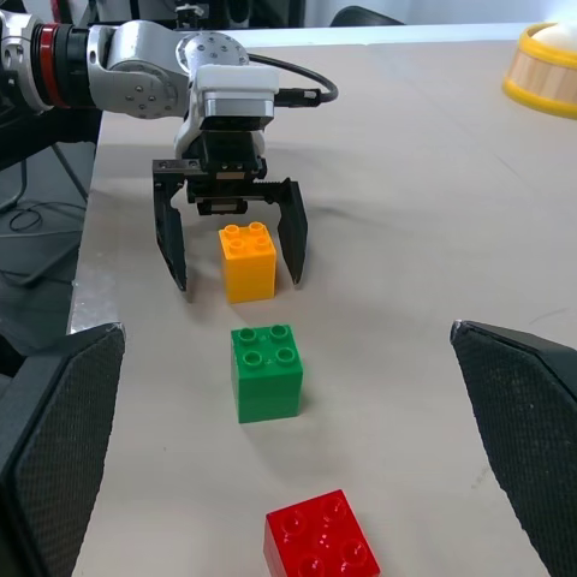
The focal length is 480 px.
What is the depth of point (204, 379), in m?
0.250
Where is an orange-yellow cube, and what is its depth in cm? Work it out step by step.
Pixel: (248, 249)
Edge pixels: (245, 228), (253, 300)
Size in the image = sqrt((253 - 245)**2 + (300 - 228)**2) = 72 px
True size ~ 4.4 cm
Depth = focal length * true size / size in the image = 480 * 4.4 / 72 = 29.3 cm
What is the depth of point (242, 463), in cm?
21.5
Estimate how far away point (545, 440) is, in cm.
7.2
